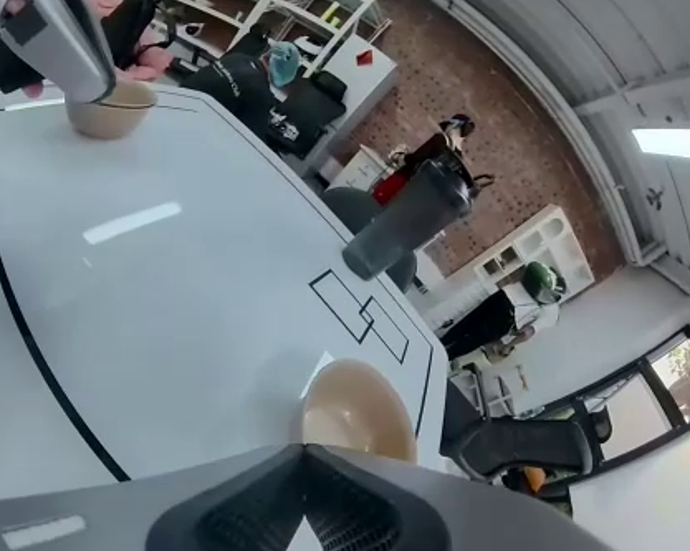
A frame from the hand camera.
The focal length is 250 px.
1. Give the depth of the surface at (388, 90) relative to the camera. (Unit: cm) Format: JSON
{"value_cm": 250.1}
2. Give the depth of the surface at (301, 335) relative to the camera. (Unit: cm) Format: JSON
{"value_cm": 23.6}
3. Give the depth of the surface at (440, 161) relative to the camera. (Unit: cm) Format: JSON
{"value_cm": 31.7}
